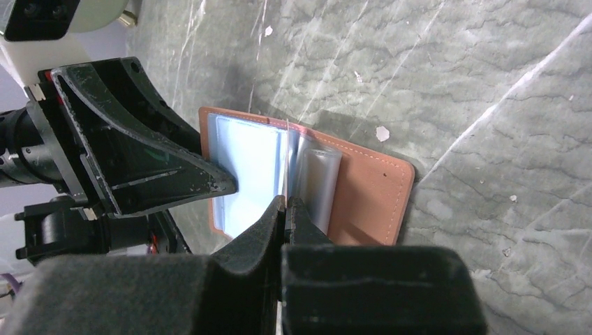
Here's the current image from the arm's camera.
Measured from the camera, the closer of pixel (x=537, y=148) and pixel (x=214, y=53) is pixel (x=537, y=148).
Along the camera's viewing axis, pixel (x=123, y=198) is 0.201 metres out.
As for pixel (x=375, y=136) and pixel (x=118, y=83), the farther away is pixel (x=118, y=83).
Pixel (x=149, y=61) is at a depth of 0.443 metres.
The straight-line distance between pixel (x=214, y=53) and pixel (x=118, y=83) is 0.086 metres.
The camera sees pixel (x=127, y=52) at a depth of 0.570 metres.
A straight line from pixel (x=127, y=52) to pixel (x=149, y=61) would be 0.177 metres long.
